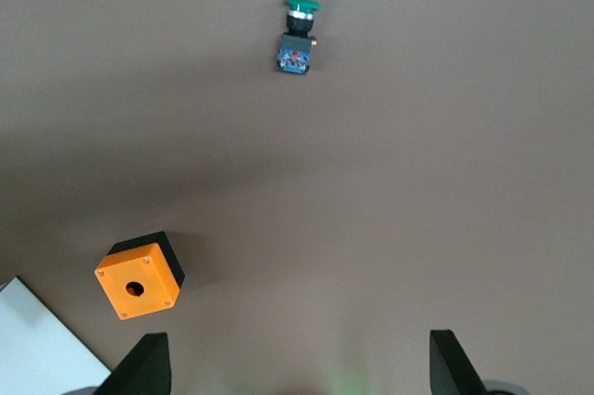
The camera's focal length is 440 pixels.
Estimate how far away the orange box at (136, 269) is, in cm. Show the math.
True size ~ 10.0 cm
Endpoints: (124, 241), (156, 311)
Size in pixels = sqrt((156 - 124)**2 + (311 - 241)**2) = 77 px
Depth = focal length * true size / size in pixels = 440 * 10.0 / 77 = 57.1 cm
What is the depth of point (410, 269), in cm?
63.3
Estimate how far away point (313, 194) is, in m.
0.580
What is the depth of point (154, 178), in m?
0.557
